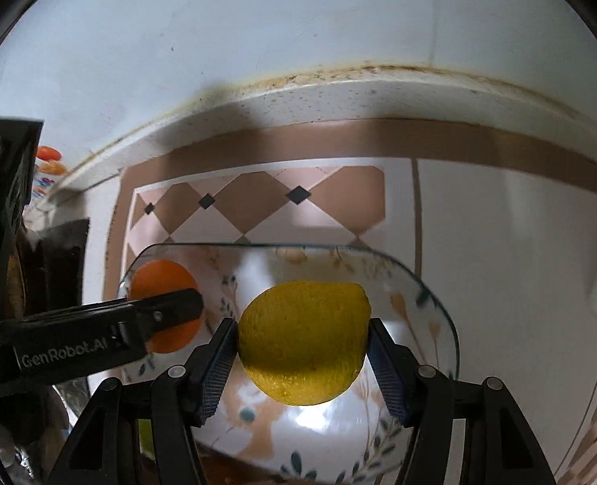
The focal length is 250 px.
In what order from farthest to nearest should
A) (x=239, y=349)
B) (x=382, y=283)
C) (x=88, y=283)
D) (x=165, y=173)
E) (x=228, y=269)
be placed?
(x=88, y=283)
(x=165, y=173)
(x=228, y=269)
(x=382, y=283)
(x=239, y=349)

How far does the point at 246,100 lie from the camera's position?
0.514 feet

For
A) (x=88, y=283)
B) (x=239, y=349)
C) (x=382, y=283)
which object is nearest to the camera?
(x=239, y=349)

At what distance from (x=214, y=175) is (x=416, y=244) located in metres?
0.169

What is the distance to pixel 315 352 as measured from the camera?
0.275 feet

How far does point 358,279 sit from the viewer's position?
134 mm

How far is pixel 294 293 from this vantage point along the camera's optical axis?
96mm

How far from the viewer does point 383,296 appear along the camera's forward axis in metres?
0.129

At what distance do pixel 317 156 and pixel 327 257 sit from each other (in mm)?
83

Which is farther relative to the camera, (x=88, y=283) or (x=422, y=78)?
(x=88, y=283)

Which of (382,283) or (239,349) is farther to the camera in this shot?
(382,283)

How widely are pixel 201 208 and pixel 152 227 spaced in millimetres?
67

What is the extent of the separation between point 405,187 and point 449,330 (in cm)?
9.5

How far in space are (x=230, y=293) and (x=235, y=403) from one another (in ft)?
0.282

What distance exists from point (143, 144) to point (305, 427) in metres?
0.294

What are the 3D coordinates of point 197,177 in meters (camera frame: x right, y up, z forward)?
(-0.092, 0.061, 0.208)

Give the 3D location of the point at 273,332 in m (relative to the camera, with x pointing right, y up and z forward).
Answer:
(-0.010, -0.034, 0.088)

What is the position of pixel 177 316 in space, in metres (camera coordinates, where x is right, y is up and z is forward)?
(-0.063, -0.037, 0.113)

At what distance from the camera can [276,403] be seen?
14.4 cm

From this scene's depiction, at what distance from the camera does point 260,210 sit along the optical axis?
18.1 centimetres

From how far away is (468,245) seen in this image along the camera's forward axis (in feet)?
0.435

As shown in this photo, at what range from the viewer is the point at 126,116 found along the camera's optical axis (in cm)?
17.1
